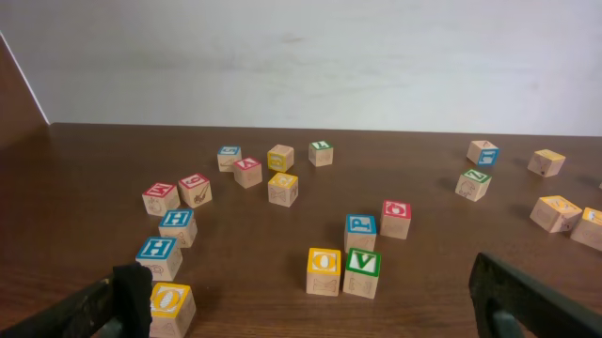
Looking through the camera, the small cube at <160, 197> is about 36.2 centimeters away.
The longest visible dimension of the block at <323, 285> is 4.1 centimeters.
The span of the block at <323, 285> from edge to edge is 2.8 centimeters.
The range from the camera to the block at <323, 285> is 27.7 centimeters.
